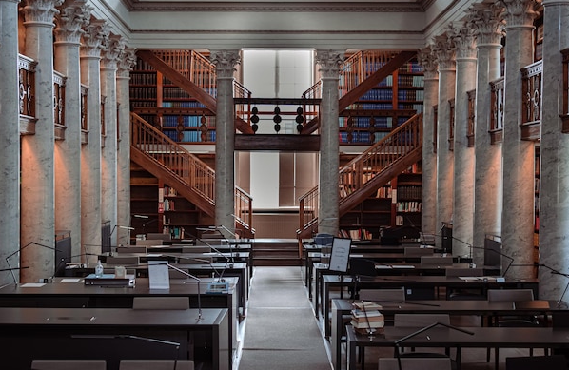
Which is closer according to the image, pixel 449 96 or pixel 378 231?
pixel 449 96

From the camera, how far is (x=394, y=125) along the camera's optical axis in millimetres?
18373

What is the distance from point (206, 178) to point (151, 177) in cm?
143

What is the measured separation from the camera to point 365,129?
18.4 meters

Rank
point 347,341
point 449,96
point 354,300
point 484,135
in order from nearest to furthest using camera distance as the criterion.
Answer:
point 347,341
point 354,300
point 484,135
point 449,96

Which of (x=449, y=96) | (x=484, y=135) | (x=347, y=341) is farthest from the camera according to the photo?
(x=449, y=96)

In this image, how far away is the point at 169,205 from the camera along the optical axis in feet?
56.2

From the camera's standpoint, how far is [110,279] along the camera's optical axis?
8.14 metres

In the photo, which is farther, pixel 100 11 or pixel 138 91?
pixel 138 91

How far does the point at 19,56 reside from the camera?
386 inches

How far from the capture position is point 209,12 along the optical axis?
51.7ft

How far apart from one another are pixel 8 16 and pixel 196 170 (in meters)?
8.09

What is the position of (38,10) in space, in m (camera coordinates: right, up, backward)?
(-3.41, 2.41, -10.54)

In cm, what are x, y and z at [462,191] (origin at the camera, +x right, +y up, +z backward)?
(309, -12, -1322)

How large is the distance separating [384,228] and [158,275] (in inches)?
370

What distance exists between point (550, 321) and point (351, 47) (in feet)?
26.9

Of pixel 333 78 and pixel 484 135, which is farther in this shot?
pixel 333 78

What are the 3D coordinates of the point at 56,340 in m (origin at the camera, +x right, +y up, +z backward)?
(-1.81, -1.23, -6.04)

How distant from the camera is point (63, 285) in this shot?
821 cm

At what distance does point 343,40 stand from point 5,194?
8821 millimetres

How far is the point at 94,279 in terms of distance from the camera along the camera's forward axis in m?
8.17

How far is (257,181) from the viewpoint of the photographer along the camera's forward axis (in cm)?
1987

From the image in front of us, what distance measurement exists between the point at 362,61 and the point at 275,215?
4.41 meters
